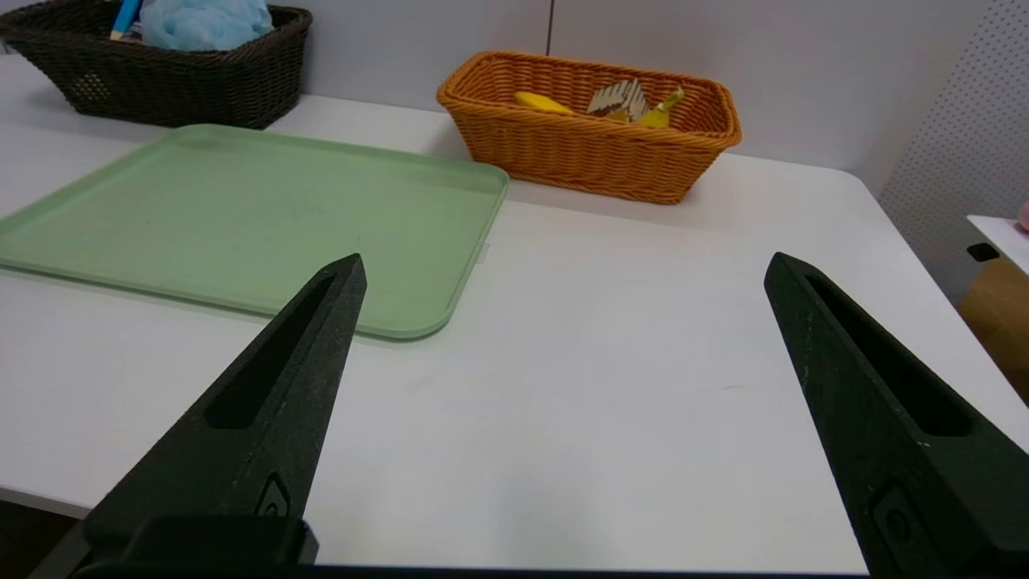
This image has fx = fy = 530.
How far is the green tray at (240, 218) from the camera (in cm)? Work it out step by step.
Real span ≈ 37.8 cm
Edge pixels: (46, 196), (478, 256)
Apparent span = √((478 - 46)² + (256 - 196)²) = 436 px
Depth = focal length × real span / apparent span = 530 × 37.8 / 436 = 45.9 cm
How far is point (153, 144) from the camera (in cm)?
54.4
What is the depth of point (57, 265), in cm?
37.9
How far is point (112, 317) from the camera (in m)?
0.354
